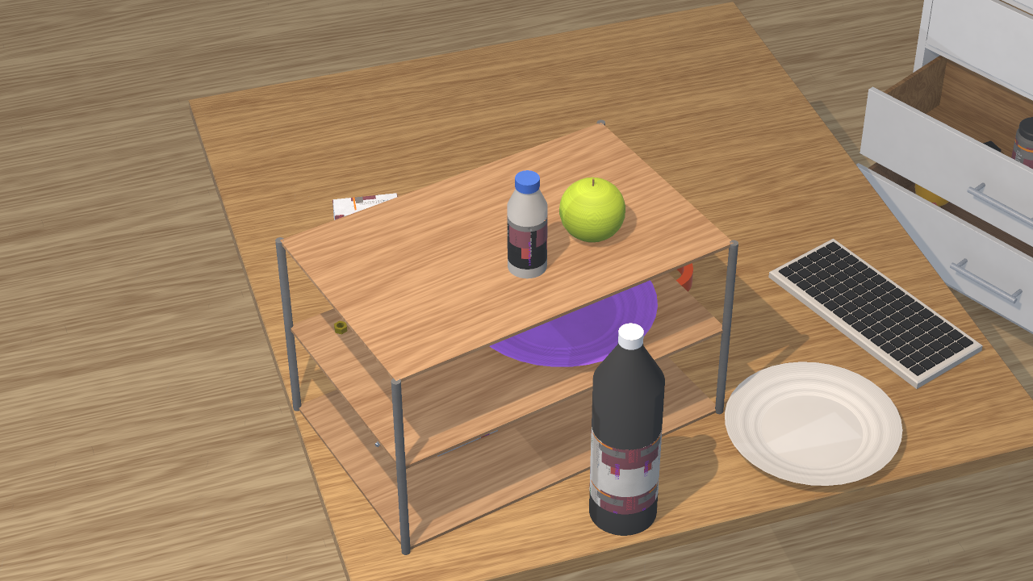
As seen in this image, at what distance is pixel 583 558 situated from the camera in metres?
2.502

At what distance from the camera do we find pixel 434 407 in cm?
248.8

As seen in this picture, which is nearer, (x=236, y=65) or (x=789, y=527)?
(x=789, y=527)

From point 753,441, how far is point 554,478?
27.3 cm

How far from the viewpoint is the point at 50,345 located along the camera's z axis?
385.0 centimetres

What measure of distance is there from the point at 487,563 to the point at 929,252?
4.944ft

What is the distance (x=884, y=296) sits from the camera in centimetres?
285.3

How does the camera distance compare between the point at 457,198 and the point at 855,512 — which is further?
the point at 855,512

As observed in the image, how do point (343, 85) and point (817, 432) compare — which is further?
point (343, 85)

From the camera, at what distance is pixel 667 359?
277.0 centimetres

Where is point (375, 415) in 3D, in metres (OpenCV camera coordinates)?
(-0.177, 0.157, 2.477)

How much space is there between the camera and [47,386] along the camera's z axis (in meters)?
3.763

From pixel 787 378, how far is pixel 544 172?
0.451 metres

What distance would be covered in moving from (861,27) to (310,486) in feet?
6.311

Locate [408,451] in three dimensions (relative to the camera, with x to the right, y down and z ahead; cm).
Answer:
(-13.3, 19.8, 242.8)

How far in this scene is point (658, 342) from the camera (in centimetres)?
257.9

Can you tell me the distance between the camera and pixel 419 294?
242.9 centimetres
